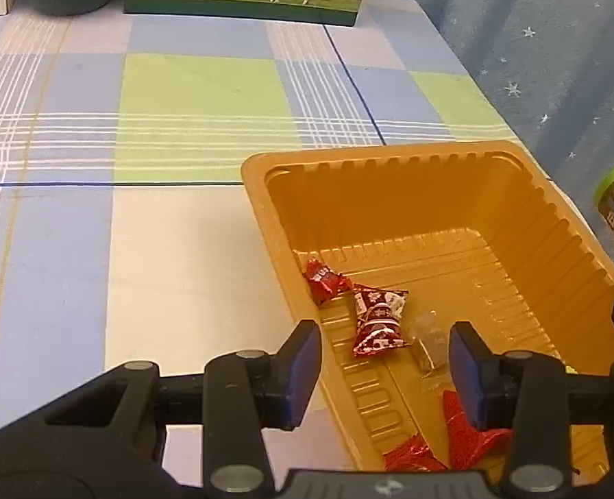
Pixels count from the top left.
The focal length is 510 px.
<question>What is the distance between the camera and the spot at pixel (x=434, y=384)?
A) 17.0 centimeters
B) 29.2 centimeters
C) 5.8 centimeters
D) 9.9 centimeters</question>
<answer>B)</answer>
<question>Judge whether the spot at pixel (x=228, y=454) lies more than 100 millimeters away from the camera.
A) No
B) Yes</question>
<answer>A)</answer>
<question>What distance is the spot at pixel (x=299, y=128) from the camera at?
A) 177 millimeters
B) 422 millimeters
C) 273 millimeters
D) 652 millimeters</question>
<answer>B)</answer>
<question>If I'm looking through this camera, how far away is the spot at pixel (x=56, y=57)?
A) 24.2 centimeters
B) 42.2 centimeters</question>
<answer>B)</answer>
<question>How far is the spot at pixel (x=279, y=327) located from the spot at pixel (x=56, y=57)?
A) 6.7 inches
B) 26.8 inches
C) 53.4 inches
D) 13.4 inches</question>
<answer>D)</answer>
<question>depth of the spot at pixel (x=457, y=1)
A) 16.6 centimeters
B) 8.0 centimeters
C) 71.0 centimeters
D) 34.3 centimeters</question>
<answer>C)</answer>
